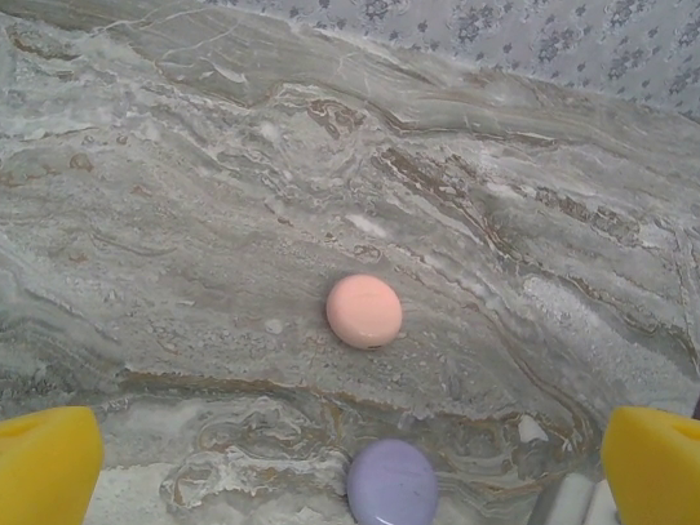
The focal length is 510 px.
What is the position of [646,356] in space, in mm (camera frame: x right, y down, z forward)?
(238, 76, 409)

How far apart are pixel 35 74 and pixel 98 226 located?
0.144m

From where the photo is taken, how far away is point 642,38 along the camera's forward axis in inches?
24.46

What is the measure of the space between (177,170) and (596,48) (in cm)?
54.6

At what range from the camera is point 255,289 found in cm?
32.1

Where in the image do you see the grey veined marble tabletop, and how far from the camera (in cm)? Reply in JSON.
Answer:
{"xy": [144, 218], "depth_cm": 32.2}

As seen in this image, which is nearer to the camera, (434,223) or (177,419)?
(177,419)

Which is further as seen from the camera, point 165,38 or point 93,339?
point 165,38

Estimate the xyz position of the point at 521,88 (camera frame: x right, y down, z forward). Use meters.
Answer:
(0.200, -0.204, 0.587)

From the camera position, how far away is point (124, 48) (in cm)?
40.1

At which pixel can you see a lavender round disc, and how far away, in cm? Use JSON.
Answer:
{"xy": [391, 489], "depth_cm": 26.1}

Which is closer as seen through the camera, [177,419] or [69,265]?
[177,419]

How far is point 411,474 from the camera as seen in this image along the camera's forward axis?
0.268m

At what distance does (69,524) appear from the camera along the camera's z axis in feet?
0.283

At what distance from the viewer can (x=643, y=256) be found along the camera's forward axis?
0.484 metres

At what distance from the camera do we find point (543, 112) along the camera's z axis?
0.573 metres

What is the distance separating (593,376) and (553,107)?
343 millimetres

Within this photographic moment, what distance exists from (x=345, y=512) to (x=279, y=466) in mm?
42

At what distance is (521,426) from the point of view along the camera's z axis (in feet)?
1.092
